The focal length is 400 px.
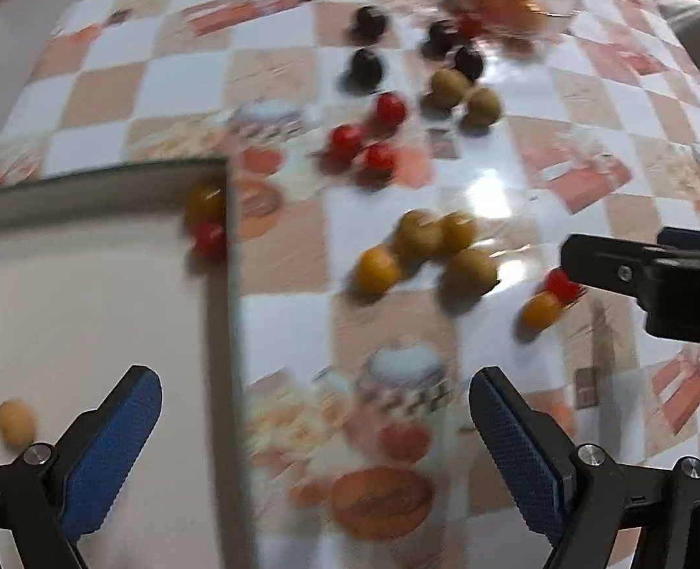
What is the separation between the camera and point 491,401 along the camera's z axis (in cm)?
10.3

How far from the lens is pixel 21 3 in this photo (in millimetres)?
1017

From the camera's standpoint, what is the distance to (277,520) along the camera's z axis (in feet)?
0.569

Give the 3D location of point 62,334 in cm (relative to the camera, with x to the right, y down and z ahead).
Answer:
(-15.8, 3.1, 18.2)

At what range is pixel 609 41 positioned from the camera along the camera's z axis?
0.321 meters

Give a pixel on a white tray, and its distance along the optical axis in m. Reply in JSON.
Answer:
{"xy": [63, 334], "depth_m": 0.182}

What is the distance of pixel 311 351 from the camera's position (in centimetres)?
20.1

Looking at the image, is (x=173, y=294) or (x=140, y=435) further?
(x=173, y=294)

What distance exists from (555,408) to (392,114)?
0.658ft

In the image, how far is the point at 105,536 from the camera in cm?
15.0

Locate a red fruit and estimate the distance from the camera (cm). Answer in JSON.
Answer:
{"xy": [210, 243], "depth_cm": 19.6}

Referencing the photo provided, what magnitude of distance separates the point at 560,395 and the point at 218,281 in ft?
0.663

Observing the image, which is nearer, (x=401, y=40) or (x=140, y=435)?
(x=140, y=435)

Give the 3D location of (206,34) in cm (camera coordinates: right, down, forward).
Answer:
(-11.2, -20.0, 26.3)

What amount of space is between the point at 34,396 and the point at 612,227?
1.256 ft

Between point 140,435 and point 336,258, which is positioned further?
point 336,258

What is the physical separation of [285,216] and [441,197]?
0.094m

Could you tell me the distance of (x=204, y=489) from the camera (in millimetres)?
168

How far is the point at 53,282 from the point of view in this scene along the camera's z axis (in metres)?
0.191
